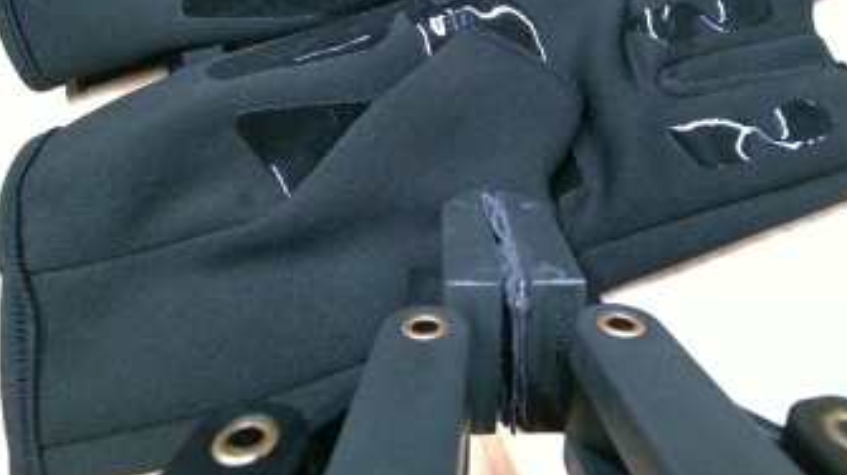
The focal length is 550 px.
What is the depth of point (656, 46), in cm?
14.7
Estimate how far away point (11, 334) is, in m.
0.109
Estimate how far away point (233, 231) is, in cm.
12.0
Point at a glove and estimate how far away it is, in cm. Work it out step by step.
Location: (218, 236)
Edge pixels: (3, 326), (825, 50)
Size in the image = sqrt((825 - 3)^2 + (326 - 50)^2) = 867 px
Physical size ≈ 20.7 cm
Depth = focal length * physical size / size in the image = 550 * 20.7 / 867 = 13.1 cm
